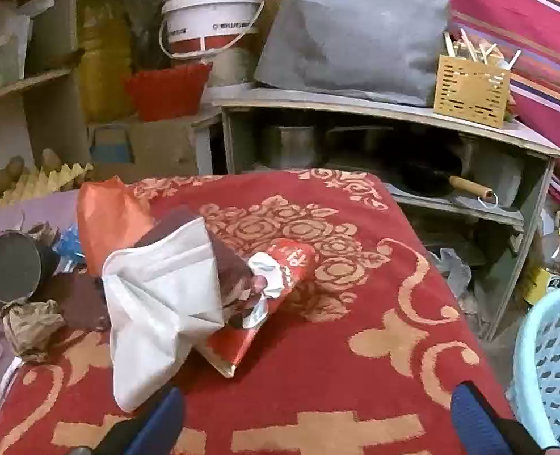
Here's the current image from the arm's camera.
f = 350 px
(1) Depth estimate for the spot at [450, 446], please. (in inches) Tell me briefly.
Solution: I'd estimate 5.4 inches.
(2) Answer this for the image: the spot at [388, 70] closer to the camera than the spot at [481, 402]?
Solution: no
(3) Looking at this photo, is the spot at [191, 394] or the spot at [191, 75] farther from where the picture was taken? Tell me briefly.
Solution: Farther: the spot at [191, 75]
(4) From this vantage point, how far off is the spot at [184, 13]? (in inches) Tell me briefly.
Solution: 32.9 inches from the camera.
